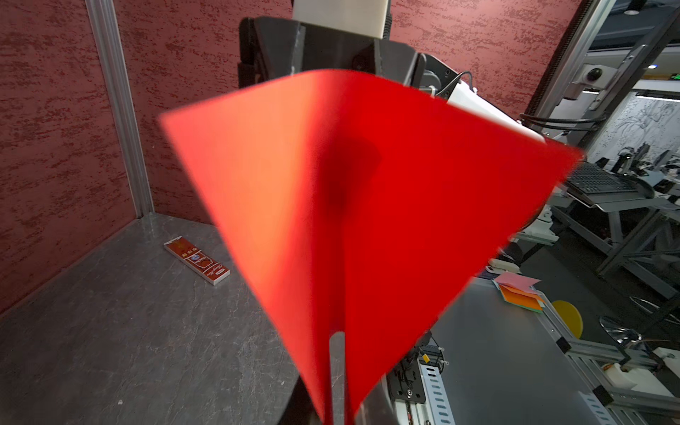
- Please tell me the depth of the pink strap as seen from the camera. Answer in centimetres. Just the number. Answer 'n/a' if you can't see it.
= n/a
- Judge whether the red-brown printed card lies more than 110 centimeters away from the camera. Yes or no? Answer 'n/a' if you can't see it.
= No
